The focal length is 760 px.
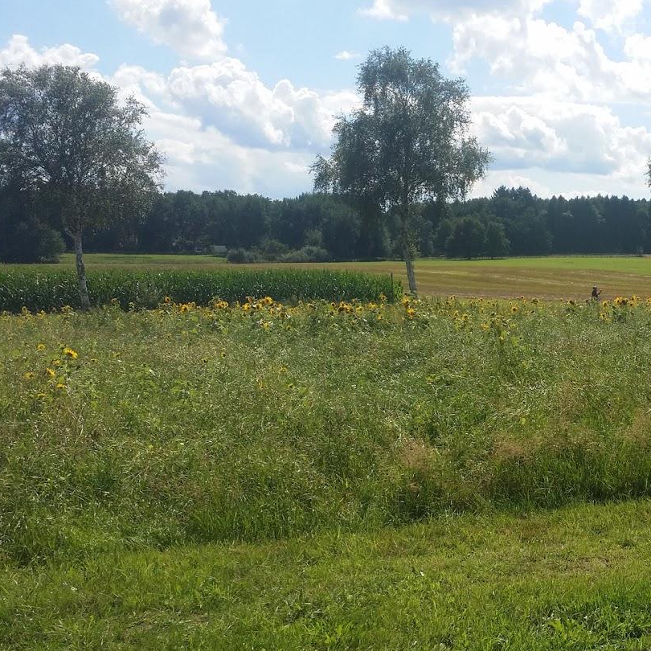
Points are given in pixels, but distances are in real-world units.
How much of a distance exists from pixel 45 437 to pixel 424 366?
429 cm

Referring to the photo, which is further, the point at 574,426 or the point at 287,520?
the point at 574,426

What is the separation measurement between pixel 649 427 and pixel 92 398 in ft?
16.0

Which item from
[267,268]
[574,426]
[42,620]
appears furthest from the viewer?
[267,268]

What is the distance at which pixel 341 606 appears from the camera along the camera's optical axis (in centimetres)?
399

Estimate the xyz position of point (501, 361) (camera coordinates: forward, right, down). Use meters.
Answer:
(8.49, 1.96, 0.40)

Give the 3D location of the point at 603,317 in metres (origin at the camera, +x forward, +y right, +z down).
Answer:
(11.67, 4.29, -0.12)

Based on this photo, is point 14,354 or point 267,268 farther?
point 267,268

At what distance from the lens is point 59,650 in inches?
143

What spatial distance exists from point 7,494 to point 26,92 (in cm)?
2160

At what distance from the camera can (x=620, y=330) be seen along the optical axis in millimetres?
10361

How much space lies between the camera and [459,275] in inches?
2183

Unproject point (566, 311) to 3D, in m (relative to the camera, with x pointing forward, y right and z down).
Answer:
(12.66, 4.02, -0.23)

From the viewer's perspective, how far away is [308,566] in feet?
15.1

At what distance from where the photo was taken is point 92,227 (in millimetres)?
25902

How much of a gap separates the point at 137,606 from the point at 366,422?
3003mm

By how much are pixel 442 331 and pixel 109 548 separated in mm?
6209

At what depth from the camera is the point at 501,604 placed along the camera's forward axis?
3942 millimetres

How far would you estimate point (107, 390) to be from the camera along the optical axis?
7.31 m

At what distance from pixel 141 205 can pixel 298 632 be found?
76.0ft

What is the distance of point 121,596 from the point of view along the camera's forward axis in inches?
164

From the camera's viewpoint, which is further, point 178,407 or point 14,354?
point 14,354

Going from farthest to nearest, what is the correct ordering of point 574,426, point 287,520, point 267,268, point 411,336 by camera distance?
point 267,268, point 411,336, point 574,426, point 287,520
